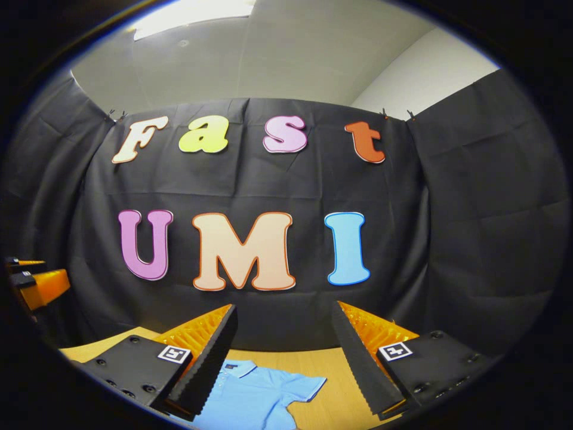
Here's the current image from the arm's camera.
In camera coordinates, point (x=359, y=223) has a depth of 69.5cm.
The range from the camera to point (x=296, y=232) is 67.2cm.
From point (x=376, y=137) to point (x=172, y=299) it is 129.7cm.
The distance from point (x=359, y=223) to point (x=266, y=275) is 40.7cm.
The depth of point (x=266, y=275) is 61.3cm.
Of point (x=209, y=232) and point (x=376, y=137), the more remote from the camera is point (x=376, y=137).
